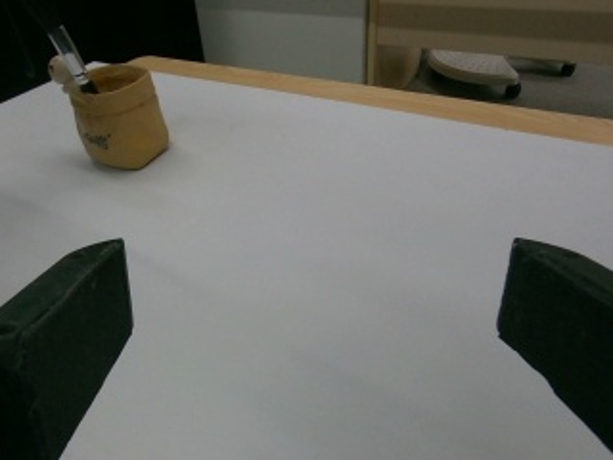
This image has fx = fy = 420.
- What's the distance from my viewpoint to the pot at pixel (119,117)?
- Its depth is about 0.351 metres.
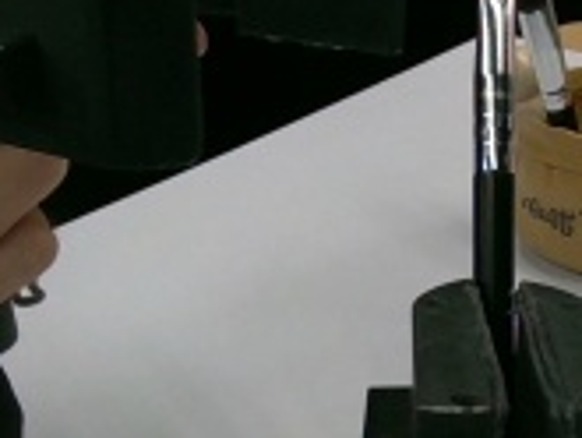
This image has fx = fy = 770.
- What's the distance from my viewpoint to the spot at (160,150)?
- Its depth is about 0.104 metres.
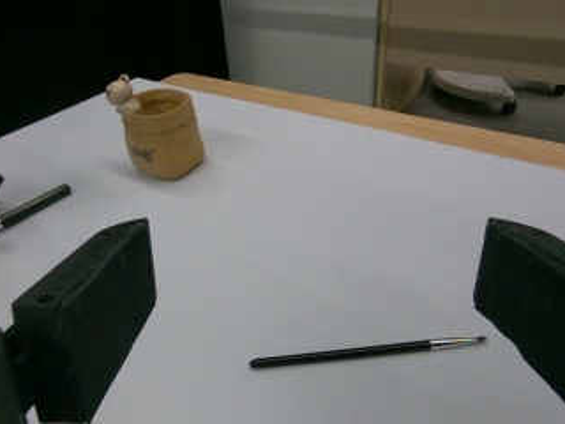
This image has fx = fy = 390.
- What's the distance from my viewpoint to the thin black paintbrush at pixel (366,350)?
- Its depth is about 0.241 metres.
